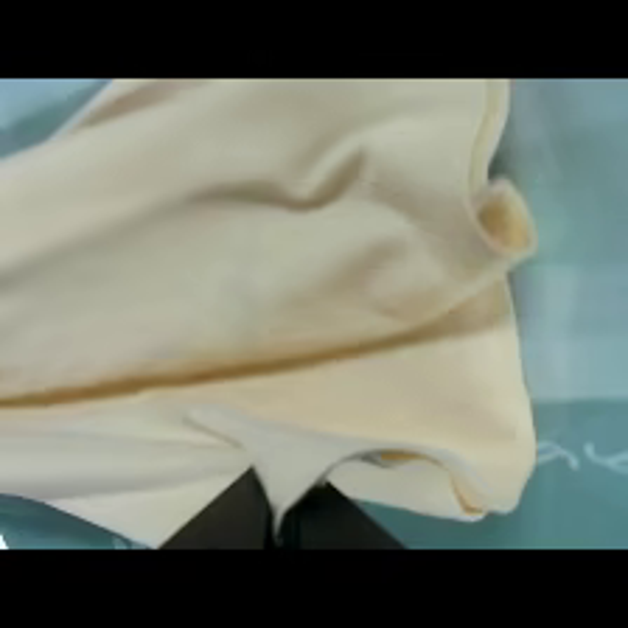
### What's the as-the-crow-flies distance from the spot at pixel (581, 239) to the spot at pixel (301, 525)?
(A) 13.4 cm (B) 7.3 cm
A

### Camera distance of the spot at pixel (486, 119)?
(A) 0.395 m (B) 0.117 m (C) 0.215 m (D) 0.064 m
C

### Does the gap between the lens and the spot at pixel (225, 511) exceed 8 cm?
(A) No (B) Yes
B

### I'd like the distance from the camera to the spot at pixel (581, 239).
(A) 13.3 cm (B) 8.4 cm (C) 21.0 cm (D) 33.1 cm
C

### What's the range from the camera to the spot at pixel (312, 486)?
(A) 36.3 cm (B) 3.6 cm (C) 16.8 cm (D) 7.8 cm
C

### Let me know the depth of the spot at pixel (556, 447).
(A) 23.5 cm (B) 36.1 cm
A

